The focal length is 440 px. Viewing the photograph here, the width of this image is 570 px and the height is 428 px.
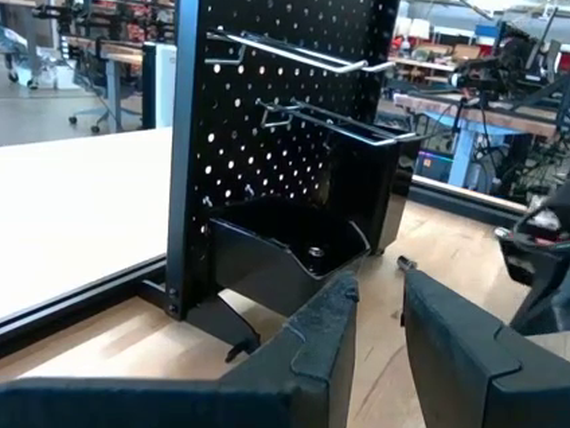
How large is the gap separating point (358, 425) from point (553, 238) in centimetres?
23.6

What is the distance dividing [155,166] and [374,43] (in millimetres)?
455

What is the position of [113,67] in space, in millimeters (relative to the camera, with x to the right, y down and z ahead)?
(-1464, -1265, 3992)

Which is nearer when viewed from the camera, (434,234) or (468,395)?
(468,395)

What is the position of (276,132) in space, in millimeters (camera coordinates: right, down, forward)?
(-6, -73, 395)

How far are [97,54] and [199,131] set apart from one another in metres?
4.241

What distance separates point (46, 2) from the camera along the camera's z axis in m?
4.364

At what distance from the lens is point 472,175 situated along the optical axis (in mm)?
2296

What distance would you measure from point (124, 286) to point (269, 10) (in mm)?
267

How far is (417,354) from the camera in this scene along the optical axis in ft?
0.290

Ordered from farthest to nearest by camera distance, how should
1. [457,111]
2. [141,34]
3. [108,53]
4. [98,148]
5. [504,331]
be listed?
[141,34] > [108,53] > [457,111] > [98,148] > [504,331]

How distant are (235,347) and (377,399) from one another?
0.115m

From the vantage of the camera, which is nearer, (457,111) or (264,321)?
(264,321)

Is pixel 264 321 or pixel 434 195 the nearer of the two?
pixel 264 321

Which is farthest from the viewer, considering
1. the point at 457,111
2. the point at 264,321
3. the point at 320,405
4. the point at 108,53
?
the point at 108,53

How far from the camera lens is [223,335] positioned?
0.353 metres

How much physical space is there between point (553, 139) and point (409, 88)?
80.6cm

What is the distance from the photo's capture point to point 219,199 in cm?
35.6

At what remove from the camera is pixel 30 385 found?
0.038 meters

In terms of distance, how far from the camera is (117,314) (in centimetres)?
39.5

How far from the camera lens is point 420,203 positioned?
29.77 inches

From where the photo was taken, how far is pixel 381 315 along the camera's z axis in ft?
1.374

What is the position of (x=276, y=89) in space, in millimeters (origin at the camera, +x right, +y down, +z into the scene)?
(-6, -105, 373)
